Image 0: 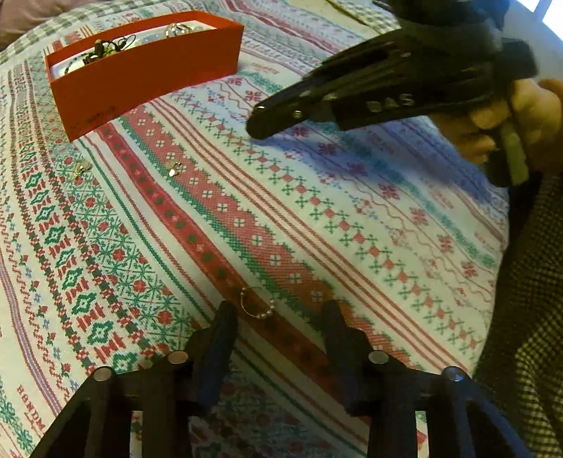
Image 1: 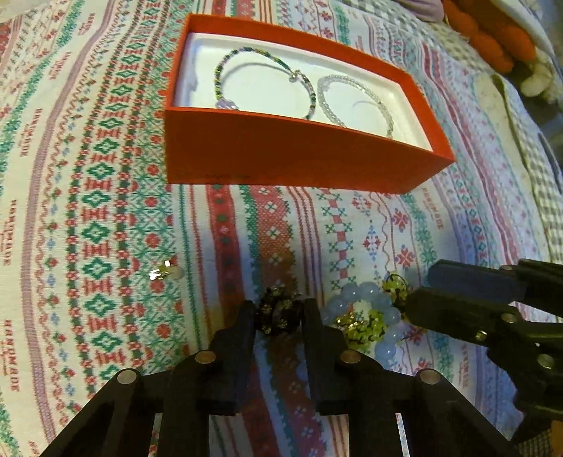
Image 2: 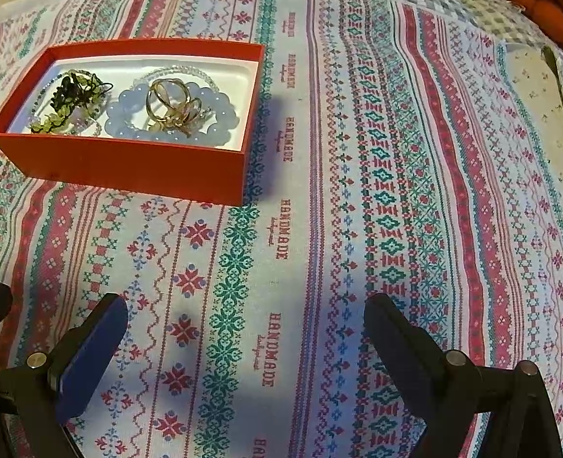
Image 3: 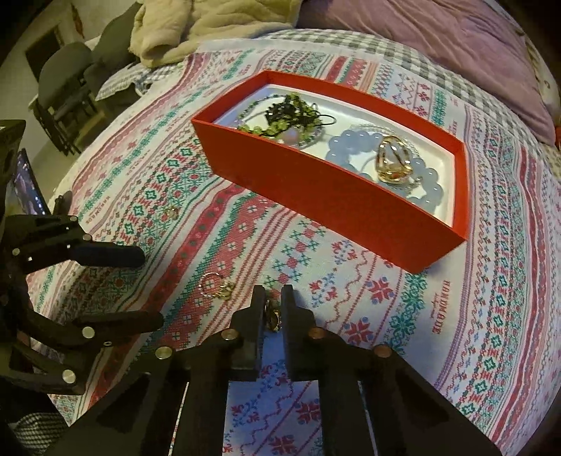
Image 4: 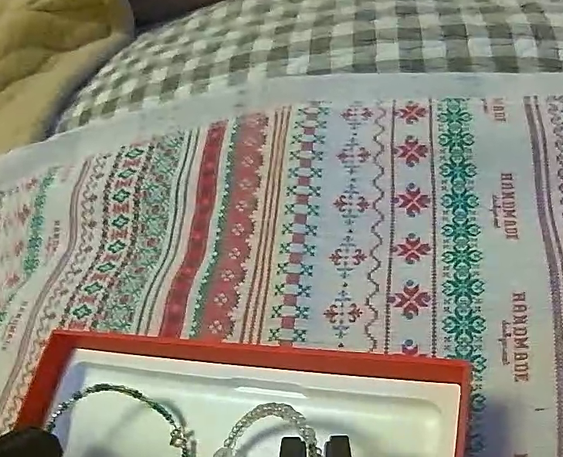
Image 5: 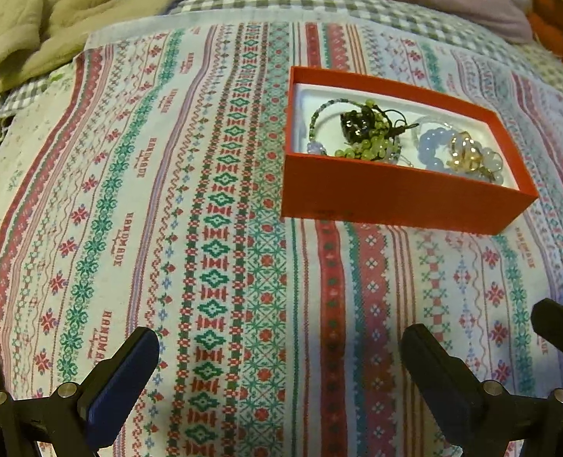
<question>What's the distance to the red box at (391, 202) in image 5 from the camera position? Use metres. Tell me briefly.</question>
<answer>Roughly 0.15 metres from the viewpoint.</answer>
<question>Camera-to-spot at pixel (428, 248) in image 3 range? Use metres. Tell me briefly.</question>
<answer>Roughly 0.09 metres from the viewpoint.</answer>
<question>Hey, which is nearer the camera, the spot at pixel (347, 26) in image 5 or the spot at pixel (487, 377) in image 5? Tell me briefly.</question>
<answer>the spot at pixel (487, 377) in image 5</answer>
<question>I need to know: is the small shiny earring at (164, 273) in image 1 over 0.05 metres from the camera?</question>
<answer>Yep</answer>
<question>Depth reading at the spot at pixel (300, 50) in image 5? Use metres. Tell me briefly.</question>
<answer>Looks like 0.26 metres.</answer>
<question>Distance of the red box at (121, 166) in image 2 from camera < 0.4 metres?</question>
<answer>Yep</answer>
